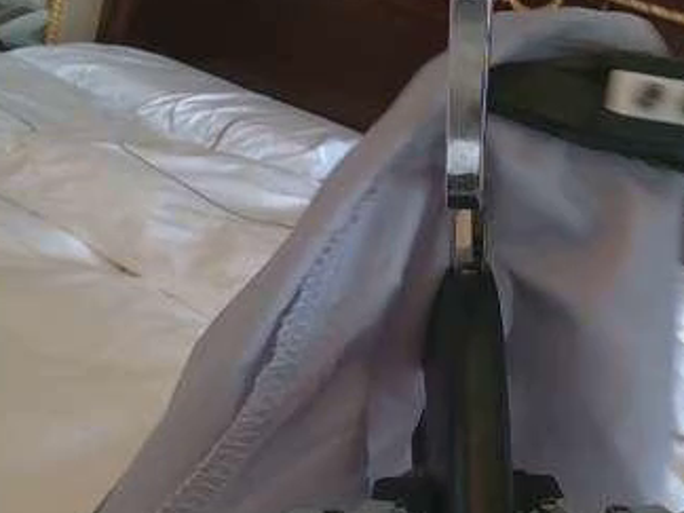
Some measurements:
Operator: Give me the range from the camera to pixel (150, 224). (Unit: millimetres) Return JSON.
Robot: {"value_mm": 918}
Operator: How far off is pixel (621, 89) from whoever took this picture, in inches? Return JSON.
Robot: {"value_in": 7.1}
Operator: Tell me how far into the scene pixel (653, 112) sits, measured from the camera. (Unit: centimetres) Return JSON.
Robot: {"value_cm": 17.7}
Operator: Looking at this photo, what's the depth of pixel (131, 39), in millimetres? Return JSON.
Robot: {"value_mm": 2198}
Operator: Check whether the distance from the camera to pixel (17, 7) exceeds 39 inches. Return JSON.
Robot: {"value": true}
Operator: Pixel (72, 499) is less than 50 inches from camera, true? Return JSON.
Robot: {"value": true}
